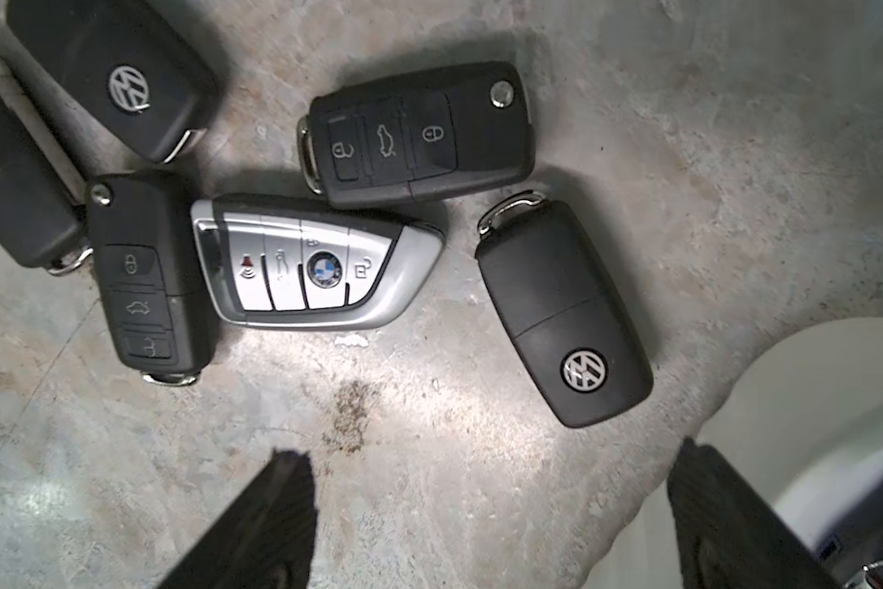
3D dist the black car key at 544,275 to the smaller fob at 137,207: 12.7cm
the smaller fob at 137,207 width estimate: 3.3cm
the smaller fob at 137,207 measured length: 6.6cm
